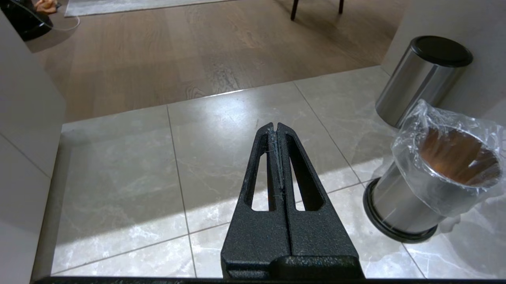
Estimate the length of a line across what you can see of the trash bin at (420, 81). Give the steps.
True span: about 20.5 cm
Endpoints: (398, 63), (442, 98)
Apparent span = sqrt((442 - 398)^2 + (98 - 63)^2) = 56 px
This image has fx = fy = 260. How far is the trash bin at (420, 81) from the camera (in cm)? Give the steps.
Depth = focal length * true span / apparent span = 260 * 20.5 / 56 = 95.2 cm
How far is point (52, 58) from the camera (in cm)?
140.1
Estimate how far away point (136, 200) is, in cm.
84.6
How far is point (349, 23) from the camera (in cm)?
174.1
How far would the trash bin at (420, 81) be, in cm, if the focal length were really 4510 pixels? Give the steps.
Depth = focal length * true span / apparent span = 4510 * 20.5 / 56 = 1651.0 cm
